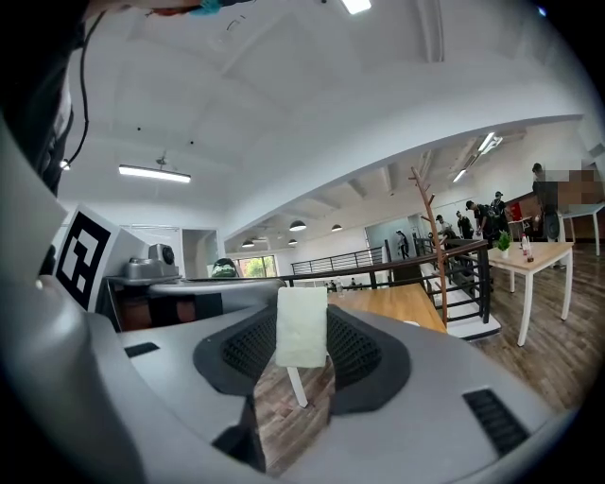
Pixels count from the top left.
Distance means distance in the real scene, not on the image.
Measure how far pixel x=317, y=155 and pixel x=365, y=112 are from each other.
Approx. 35in.
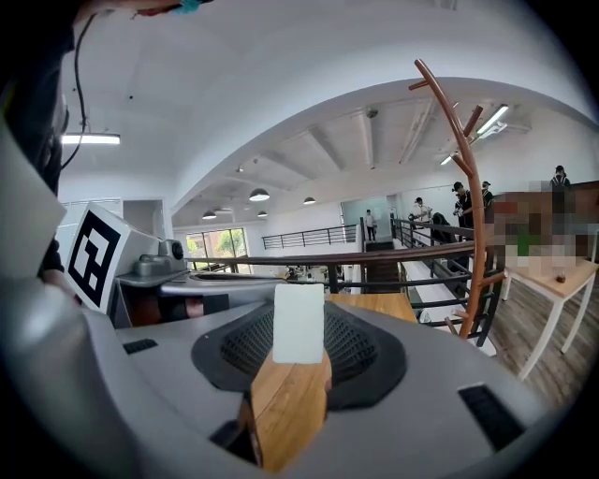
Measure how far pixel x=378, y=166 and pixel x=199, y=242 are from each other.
Approx. 333in.
